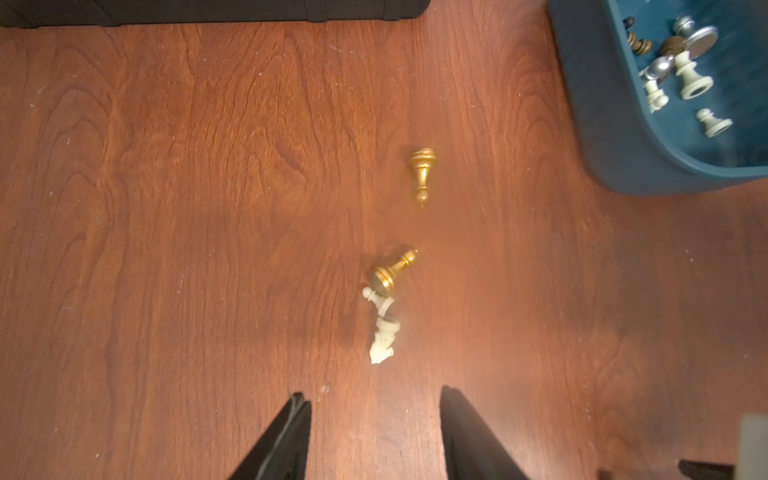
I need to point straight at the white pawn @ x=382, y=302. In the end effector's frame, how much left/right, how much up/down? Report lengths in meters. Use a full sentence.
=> In the gripper's frame, pointing the fingers straight at the white pawn @ x=382, y=302 calls for a shift of 0.002 m right and 0.041 m down.
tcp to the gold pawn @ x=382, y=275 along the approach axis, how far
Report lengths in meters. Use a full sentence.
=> In the pointing direction, the distance still to close between the jaws and the gold pawn @ x=382, y=275 is 0.102 m.
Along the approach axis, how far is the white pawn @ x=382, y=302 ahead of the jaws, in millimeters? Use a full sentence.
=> Projected onto the approach axis, the distance from the fingertips to the white pawn @ x=382, y=302 comes to 99 mm.
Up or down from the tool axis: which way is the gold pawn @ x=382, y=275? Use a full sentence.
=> In the tool frame, pointing straight at the gold pawn @ x=382, y=275 requires the gripper to move down.
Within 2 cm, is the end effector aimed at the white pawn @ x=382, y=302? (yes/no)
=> no
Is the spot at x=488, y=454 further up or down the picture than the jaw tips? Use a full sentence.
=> In the picture, the spot at x=488, y=454 appears further down.
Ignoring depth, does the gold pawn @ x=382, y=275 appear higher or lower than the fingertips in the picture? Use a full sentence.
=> The gold pawn @ x=382, y=275 is higher in the picture.
